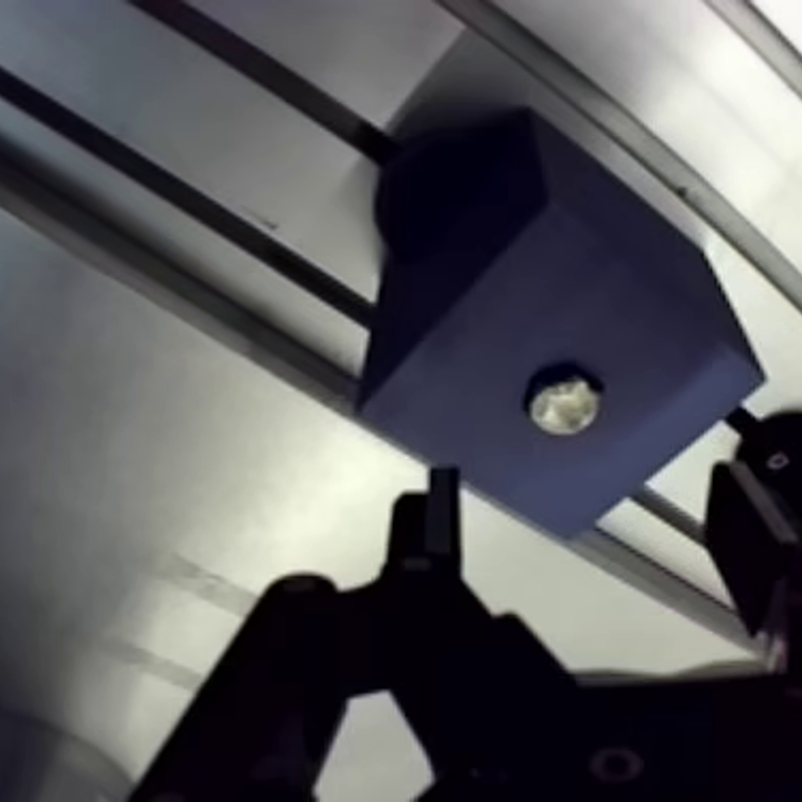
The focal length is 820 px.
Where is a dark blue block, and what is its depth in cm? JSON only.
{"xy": [544, 276], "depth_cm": 18.0}
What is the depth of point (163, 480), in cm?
30.2
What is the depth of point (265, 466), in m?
0.296
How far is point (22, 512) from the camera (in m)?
0.318
